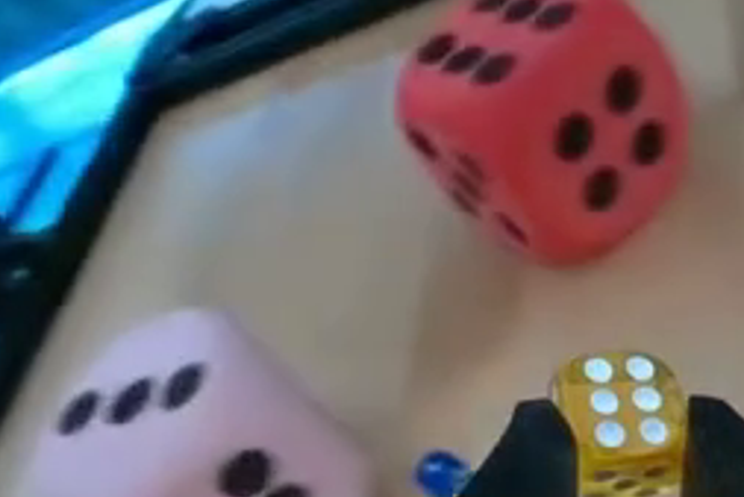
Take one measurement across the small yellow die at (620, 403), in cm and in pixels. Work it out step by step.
Real span ≈ 1.7 cm
Edges: (610, 353), (640, 494)
Span in the image = √((640 − 610)² + (494 − 353)²) = 144 px
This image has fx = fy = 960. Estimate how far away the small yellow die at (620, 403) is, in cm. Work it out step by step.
Distance from the camera = focal length × real span / span in the image = 960 × 1.7 / 144 = 11.3 cm
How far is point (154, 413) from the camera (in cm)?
27.5
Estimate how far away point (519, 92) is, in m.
0.305
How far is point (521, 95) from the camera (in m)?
0.306
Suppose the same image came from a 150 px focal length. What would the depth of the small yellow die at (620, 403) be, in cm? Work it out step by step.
Distance from the camera = focal length × real span / span in the image = 150 × 1.7 / 144 = 1.8 cm
